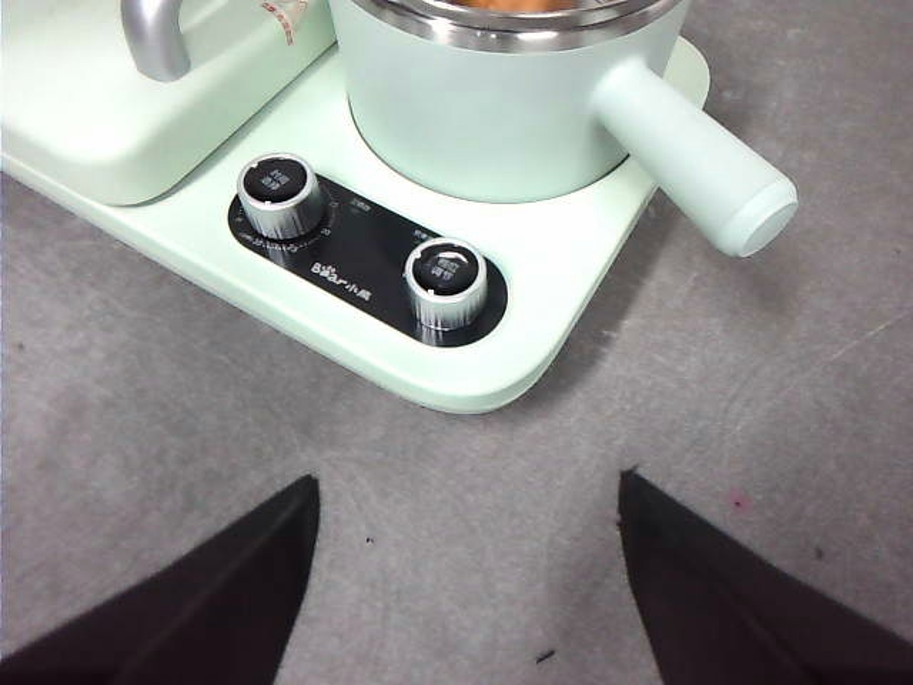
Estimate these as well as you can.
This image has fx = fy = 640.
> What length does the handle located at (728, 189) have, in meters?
0.087 m
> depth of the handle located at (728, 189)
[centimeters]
22.0 cm
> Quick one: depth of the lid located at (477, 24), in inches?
8.9 in
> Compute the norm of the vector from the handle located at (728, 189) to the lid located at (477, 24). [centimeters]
10.4 cm
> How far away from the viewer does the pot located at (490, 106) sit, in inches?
9.9 in
